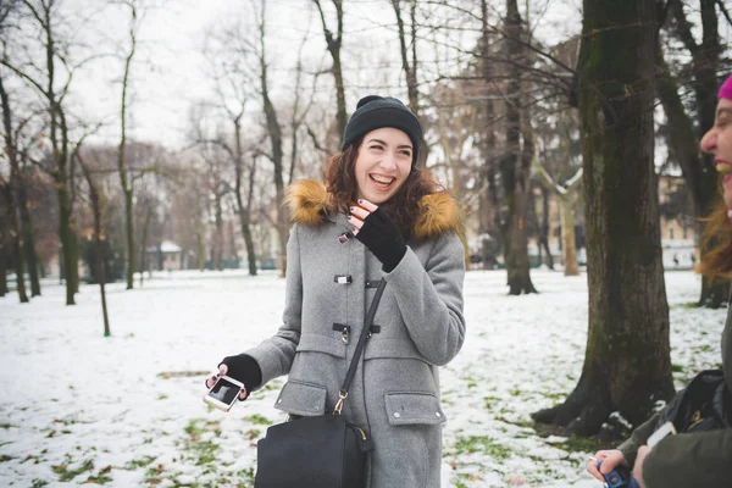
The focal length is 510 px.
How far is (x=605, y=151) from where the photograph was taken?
170 inches

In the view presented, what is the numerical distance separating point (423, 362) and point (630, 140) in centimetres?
336

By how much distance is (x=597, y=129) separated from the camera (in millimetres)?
4379

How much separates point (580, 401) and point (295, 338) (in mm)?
3538

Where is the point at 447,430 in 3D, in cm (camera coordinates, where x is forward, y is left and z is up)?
(482, -76, -174)

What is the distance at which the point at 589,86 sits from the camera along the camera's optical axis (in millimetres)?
4086

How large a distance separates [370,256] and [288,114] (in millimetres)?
33030

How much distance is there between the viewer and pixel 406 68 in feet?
17.2

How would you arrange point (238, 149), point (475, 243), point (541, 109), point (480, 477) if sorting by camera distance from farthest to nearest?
1. point (475, 243)
2. point (238, 149)
3. point (541, 109)
4. point (480, 477)

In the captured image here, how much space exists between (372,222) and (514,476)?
302 centimetres

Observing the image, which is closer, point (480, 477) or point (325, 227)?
point (325, 227)

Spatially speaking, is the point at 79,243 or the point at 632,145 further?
the point at 79,243

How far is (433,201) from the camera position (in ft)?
6.43

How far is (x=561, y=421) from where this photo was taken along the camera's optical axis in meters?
4.71

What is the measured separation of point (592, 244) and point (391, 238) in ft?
11.3

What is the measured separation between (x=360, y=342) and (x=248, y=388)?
0.43 metres

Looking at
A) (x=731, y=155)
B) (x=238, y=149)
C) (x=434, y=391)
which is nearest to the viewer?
(x=731, y=155)

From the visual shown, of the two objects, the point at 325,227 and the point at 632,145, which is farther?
the point at 632,145

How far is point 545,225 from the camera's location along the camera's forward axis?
37.4 metres

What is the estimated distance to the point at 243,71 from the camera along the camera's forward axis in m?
27.5

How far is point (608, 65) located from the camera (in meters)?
4.32

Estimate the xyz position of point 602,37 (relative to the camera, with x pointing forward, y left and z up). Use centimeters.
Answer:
(434, -199, 174)

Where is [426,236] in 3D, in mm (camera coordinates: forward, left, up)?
(1928, -226, 30)
